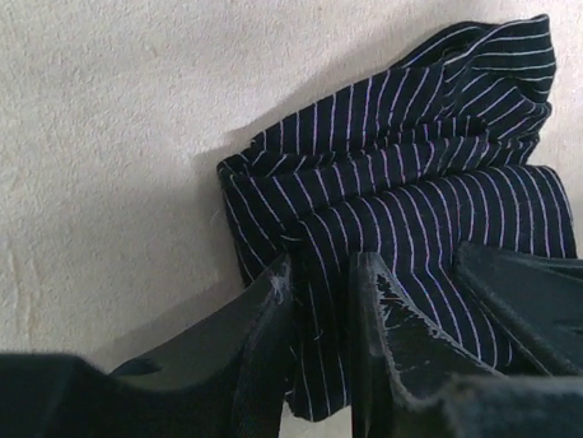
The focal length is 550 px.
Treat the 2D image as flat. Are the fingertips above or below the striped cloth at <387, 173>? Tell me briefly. In the 2D image, the fingertips are below the striped cloth at <387, 173>.
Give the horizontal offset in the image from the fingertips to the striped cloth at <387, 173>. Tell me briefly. I'd say 0.016 metres to the right.
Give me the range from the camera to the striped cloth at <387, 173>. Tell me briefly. 0.164 metres or so.
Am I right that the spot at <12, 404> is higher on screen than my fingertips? No.
